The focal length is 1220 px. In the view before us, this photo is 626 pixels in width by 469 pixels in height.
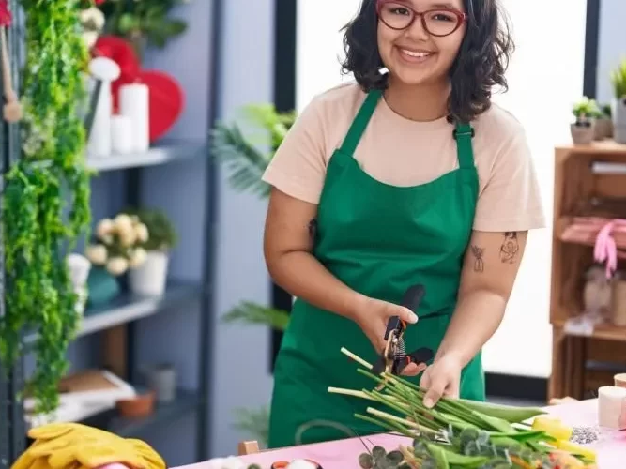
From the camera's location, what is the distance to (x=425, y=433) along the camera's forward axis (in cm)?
189

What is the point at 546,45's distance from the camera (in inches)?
147

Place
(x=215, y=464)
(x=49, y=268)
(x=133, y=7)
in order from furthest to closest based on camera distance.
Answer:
(x=133, y=7) → (x=49, y=268) → (x=215, y=464)

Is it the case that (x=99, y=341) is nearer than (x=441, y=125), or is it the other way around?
(x=441, y=125)

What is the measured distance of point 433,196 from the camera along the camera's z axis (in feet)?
7.42

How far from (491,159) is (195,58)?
6.44 ft

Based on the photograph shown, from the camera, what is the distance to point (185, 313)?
4.24 m

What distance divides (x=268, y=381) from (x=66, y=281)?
1.11 metres

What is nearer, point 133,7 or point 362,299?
point 362,299

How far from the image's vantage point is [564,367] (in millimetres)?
3607

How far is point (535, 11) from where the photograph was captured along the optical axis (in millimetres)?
3720

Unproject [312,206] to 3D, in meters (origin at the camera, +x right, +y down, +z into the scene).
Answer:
(0.00, -0.05, 2.31)

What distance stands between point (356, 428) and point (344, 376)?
13 centimetres

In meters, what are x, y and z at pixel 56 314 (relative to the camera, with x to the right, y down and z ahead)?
(-0.67, 0.21, 3.18)

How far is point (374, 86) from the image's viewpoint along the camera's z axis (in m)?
2.31

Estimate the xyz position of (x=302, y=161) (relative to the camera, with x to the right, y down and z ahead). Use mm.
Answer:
(-20, -138, 2301)

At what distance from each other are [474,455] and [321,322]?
674 mm

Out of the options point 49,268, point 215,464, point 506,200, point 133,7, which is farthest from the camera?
point 133,7

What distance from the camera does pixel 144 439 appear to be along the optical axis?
4.12 m

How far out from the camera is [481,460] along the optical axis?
172cm

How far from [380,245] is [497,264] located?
23 cm

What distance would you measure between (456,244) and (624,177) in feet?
4.87
